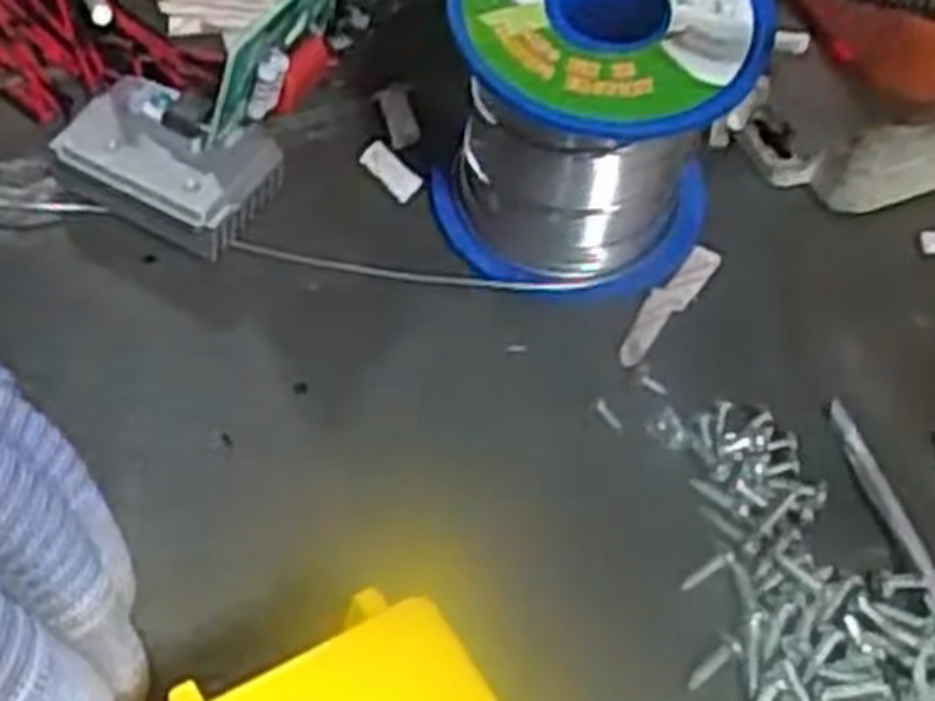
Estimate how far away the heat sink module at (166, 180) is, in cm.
30.4
